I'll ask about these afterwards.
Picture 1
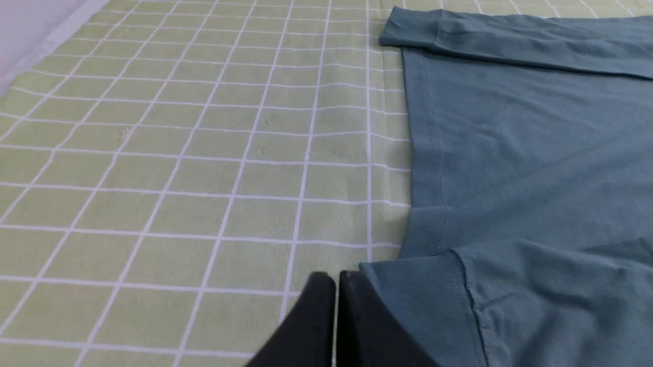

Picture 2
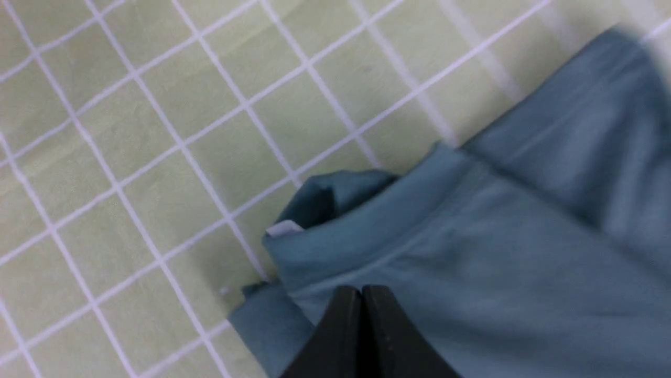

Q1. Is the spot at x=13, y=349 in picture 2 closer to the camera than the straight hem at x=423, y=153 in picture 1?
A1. yes

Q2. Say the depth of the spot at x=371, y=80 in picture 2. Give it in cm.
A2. 28.6

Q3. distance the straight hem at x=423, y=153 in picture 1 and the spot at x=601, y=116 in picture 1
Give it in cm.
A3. 16.9

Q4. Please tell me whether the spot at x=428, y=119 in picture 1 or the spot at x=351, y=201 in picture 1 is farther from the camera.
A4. spot at x=428, y=119 in picture 1

